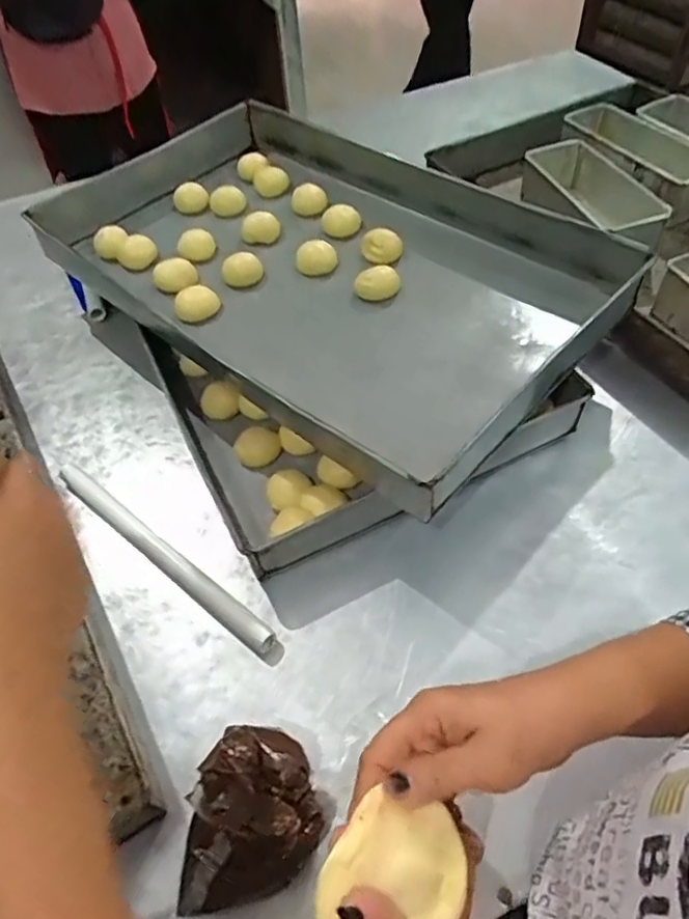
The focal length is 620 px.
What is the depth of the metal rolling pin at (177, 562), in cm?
56.8
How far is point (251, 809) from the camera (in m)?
0.38
